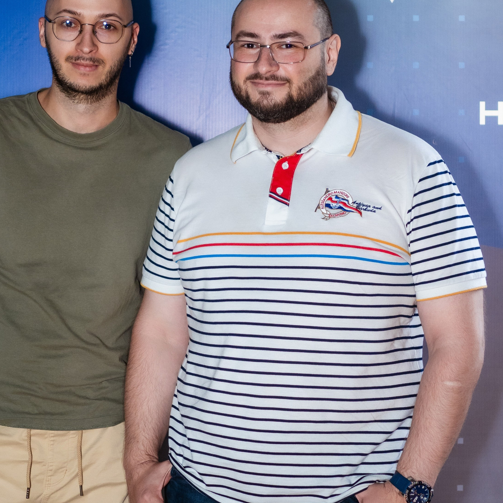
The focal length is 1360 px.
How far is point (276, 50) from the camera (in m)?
2.24
